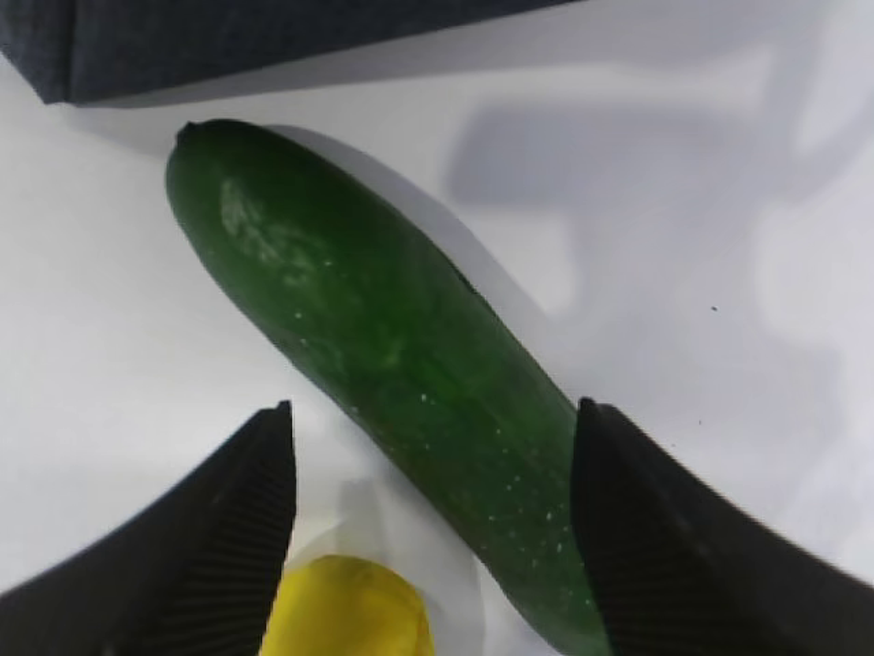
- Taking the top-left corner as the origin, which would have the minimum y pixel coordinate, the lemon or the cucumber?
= the cucumber
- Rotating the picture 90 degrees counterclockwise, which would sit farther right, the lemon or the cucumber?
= the lemon
